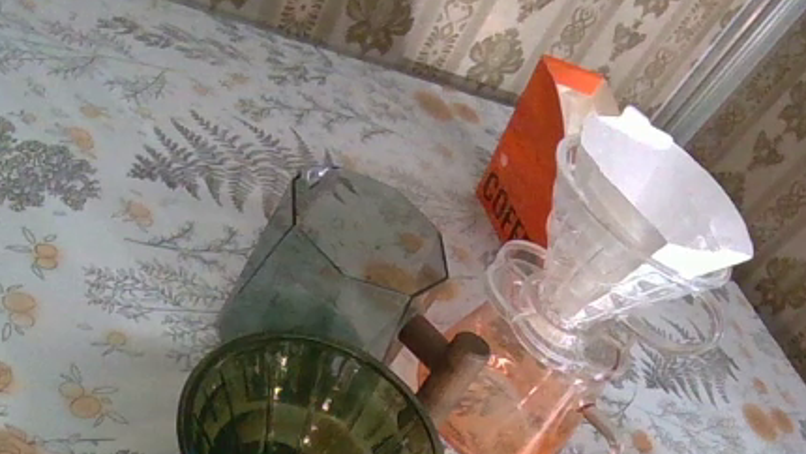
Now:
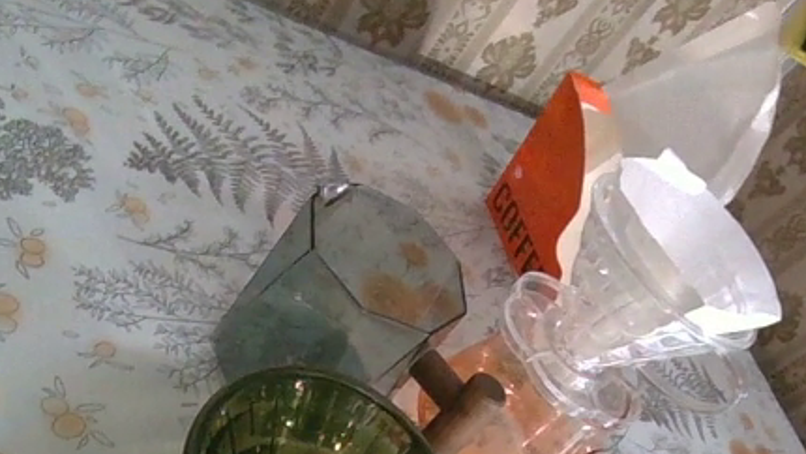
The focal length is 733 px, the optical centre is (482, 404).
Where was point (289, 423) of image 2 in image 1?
[281, 387]
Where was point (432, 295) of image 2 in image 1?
[415, 265]
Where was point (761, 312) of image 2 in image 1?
[734, 251]
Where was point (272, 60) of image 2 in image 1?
[264, 74]
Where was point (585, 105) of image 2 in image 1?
[562, 88]
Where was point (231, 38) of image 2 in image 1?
[224, 56]
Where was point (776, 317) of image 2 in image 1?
[748, 255]
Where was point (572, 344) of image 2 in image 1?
[556, 303]
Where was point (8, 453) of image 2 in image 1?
[31, 431]
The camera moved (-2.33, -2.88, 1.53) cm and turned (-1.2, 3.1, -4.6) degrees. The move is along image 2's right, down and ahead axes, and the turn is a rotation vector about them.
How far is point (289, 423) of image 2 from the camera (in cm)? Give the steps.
Same point in image 1: (281, 387)
Lens distortion: small
Without the rotation = (281, 387) rotated by (1.2, -3.1, 4.6) degrees = (240, 353)
Disparity in y = 353 - 423 = -70 px
Pixels from centre = 353 - 404 = -51 px
Depth = (focal length * move down - pixels from centre * move ahead) / disparity = (733 * (-2.88) - (-51) * 1.53) / (-70) = (-2111.04 - (-78.03)) / (-70) = -2033.01 / (-70) = 29.0 cm
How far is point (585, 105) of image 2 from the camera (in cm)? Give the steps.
Same point in image 1: (562, 88)
Lens distortion: small
Without the rotation = (562, 88) rotated by (1.2, -3.1, 4.6) degrees = (548, 77)
Disparity in x = 548 - 585 = -37 px
Pixels from centre = 548 - 482 = 66 px
Depth = (focal length * move right - pixels from centre * move ahead) / disparity = (733 * (-2.33) - 66 * 1.53) / (-37) = (-1707.89 - 100.98) / (-37) = -1808.87 / (-37) = 48.9 cm
